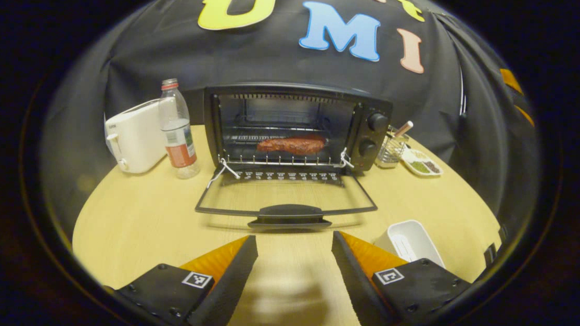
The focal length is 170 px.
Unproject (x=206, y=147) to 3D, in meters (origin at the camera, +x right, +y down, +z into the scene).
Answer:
(-0.249, -0.054, 0.453)

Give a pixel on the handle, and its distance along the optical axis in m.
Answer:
[288, 215], 0.219 m

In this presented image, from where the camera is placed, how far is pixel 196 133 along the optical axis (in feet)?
1.746

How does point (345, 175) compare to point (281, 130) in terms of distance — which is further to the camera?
point (281, 130)

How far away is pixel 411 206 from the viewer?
286 mm

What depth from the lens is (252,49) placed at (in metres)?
0.457

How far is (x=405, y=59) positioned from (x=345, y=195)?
79.2 centimetres

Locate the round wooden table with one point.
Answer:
[132,218]

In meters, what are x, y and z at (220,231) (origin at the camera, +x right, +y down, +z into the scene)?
(-0.109, 0.122, 0.225)

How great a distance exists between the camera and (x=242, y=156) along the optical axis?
346 mm

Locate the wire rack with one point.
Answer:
[278,158]

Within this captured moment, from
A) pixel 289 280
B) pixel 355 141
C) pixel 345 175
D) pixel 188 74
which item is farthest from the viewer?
pixel 188 74

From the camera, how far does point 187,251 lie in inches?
7.09

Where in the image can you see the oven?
(296, 127)

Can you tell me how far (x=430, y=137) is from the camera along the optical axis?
668mm

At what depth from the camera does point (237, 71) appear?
501 millimetres

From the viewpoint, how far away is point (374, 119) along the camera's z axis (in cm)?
27.5

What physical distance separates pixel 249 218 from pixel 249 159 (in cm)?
14.3

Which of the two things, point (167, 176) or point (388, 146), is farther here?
point (388, 146)

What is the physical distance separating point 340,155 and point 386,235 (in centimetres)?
20.9
